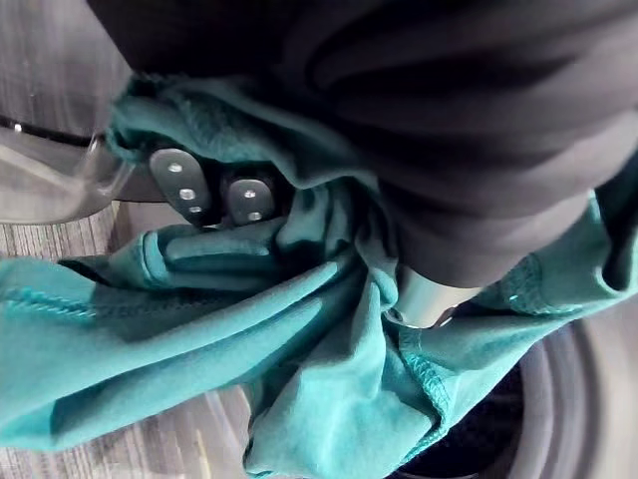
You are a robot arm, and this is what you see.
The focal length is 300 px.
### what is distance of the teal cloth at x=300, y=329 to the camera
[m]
Roughly 0.085 m from the viewpoint.

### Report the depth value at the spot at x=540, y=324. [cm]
Approximately 8.6 cm.

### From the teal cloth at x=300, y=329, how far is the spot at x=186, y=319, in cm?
Approximately 3.1 cm.

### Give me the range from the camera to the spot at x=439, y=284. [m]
I'd say 0.068 m.

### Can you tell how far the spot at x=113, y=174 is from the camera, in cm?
Estimated at 25.0 cm.

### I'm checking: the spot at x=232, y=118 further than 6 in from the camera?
no

